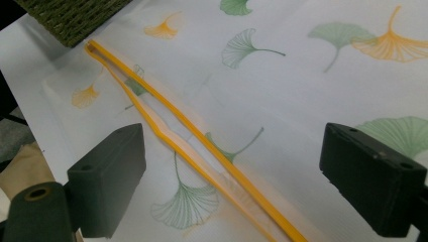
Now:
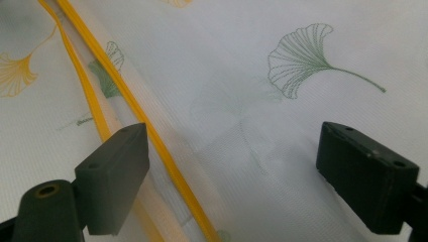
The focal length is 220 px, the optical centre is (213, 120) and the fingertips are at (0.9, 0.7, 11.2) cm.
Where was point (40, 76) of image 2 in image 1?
[101, 92]
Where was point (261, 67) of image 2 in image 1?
[218, 58]
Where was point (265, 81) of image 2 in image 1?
[221, 64]
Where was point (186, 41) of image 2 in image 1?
[176, 55]
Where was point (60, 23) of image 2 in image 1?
[105, 64]
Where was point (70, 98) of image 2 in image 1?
[119, 99]
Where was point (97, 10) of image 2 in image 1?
[124, 51]
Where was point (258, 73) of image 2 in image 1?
[217, 61]
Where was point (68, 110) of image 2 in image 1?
[119, 105]
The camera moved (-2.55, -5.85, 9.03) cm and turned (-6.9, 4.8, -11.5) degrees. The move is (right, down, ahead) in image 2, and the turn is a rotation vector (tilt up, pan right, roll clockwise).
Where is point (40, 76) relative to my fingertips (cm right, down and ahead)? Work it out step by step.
Same point in image 1: (101, 92)
Lens distortion: small
With the camera's turn undone = (101, 92) rotated by (6.9, -4.8, 11.5) degrees = (84, 37)
Disparity in x = 84 - 40 = 44 px
Pixels from centre = 84 - 213 = -129 px
Depth = (focal length · move right - pixels from centre · move ahead) / disparity = (220 · (-2.55) - (-129) · 9.03) / 44 = (-561 - (-1164.87)) / 44 = 603.87 / 44 = 13.7 cm
Right of the camera = (x - centre x) · depth / focal length = (40 - 213) · 13.7 / 220 = -10.8 cm
Down from the camera = (y - centre y) · depth / focal length = (76 - 120) · 13.7 / 220 = -2.7 cm
Offset = (right, down, depth) - fingertips = (-10.8, -2.7, 13.7) - (0.9, 0.7, 11.2) = (-11.7, -3.4, 2.5) cm
Between the fingers? no
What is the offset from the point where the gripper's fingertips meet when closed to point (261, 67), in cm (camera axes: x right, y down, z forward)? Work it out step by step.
Same point in image 1: (218, 58)
Lens distortion: small
With the camera's turn undone = (218, 58) rotated by (6.9, -4.8, 11.5) degrees = (215, 29)
Disparity in x = 215 - 261 = -46 px
Pixels from centre = 215 - 213 = 2 px
Depth = (focal length · move right - pixels from centre · move ahead) / disparity = (220 · (-2.55) - 2 · 9.03) / (-46) = (-561 - 18.06) / (-46) = -579.06 / (-46) = 12.6 cm
Right of the camera = (x - centre x) · depth / focal length = (261 - 213) · 12.6 / 220 = 2.7 cm
Down from the camera = (y - centre y) · depth / focal length = (67 - 120) · 12.6 / 220 = -3.0 cm
Offset = (right, down, depth) - fingertips = (2.7, -3.0, 12.6) - (0.9, 0.7, 11.2) = (1.8, -3.7, 1.4) cm
Between the fingers? no
